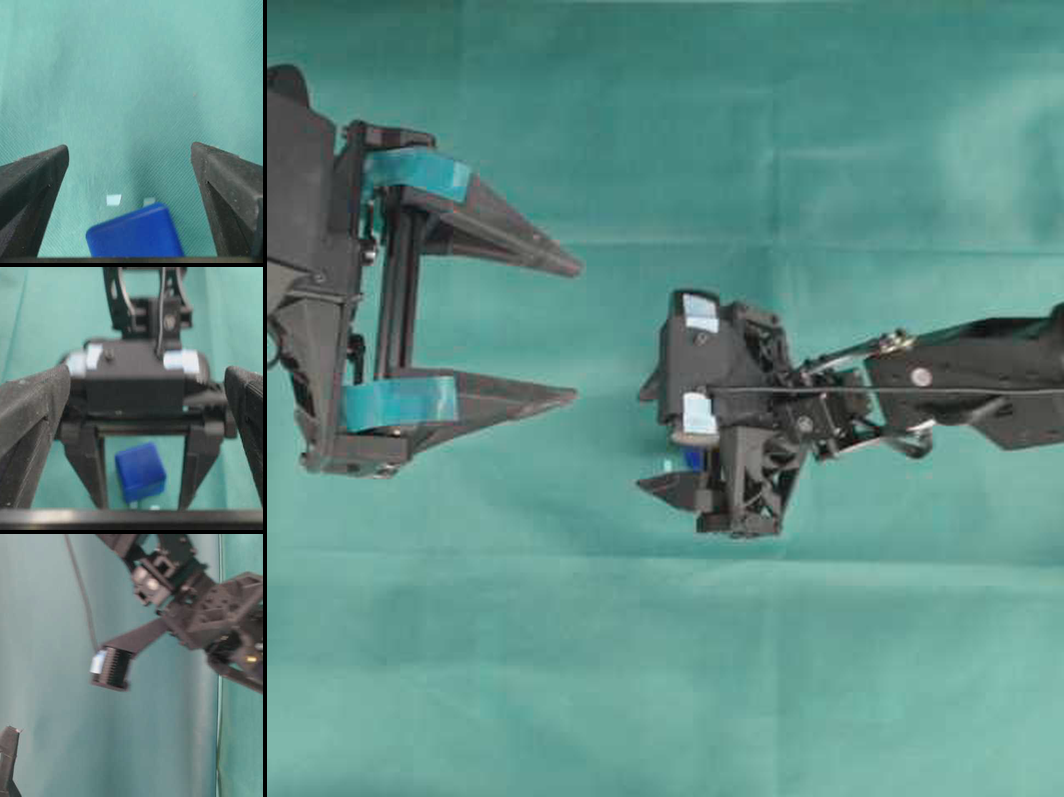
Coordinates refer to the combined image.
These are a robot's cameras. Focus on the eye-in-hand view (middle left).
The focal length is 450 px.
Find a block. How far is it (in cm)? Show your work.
Location: (140, 471)
Endpoints: (134, 446), (147, 496)
Size in the image = √((147 − 134)² + (496 − 446)²) = 52 px
Actual size ≈ 4.6 cm
Distance from the camera = focal length × actual size ÷ size in the image = 450 × 4.6 ÷ 52 = 39.8 cm
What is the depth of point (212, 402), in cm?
26.0
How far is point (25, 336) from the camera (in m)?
0.532
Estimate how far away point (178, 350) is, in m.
0.257
